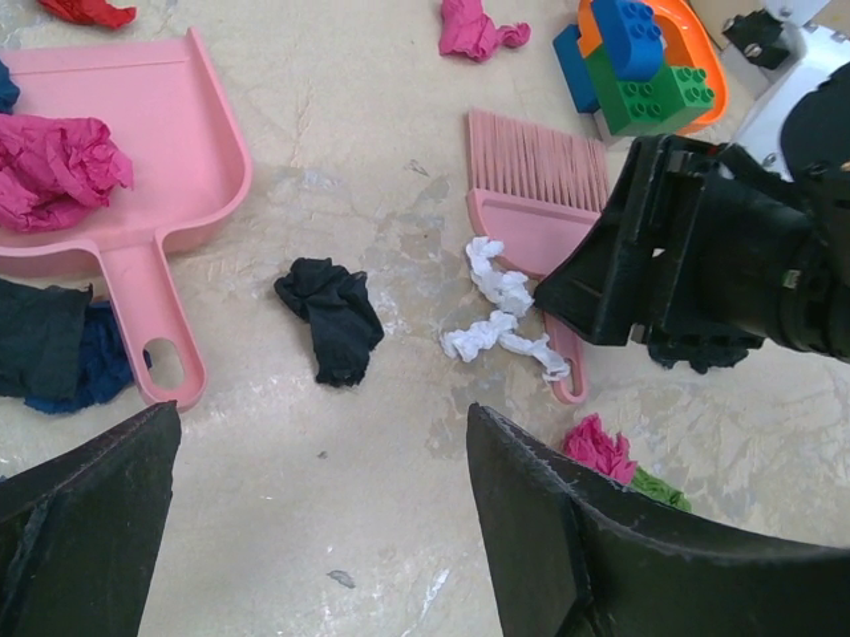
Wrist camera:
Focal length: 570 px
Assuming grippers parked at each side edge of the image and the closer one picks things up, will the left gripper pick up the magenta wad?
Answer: yes
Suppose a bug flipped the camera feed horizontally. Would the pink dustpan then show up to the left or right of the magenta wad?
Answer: left
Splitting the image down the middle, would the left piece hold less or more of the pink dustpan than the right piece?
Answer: more
